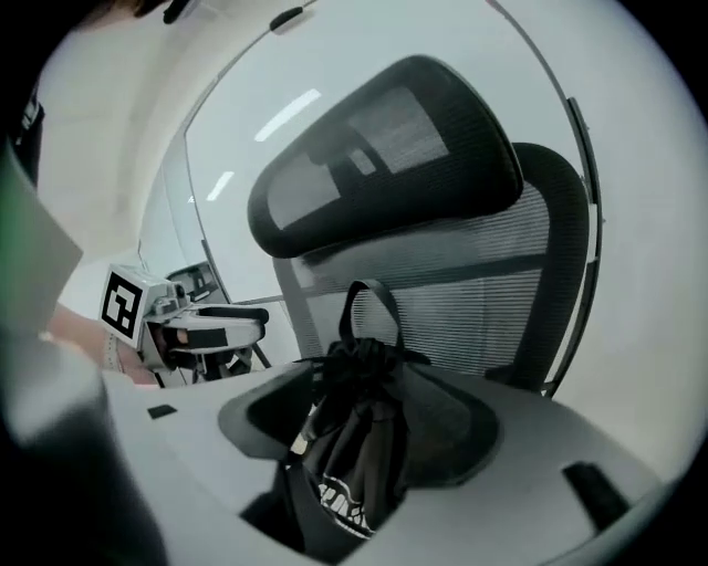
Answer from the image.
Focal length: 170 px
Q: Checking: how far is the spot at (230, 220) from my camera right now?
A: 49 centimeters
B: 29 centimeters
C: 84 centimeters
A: A
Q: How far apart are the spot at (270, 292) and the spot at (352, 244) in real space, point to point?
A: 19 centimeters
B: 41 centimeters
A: B
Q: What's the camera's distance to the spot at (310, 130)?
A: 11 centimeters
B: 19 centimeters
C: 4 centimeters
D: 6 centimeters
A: B
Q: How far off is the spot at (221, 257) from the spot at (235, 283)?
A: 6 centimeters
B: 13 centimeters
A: B
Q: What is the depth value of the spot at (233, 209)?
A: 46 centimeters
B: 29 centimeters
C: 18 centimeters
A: A
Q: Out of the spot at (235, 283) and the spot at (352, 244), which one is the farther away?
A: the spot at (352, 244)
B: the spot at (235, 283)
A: B
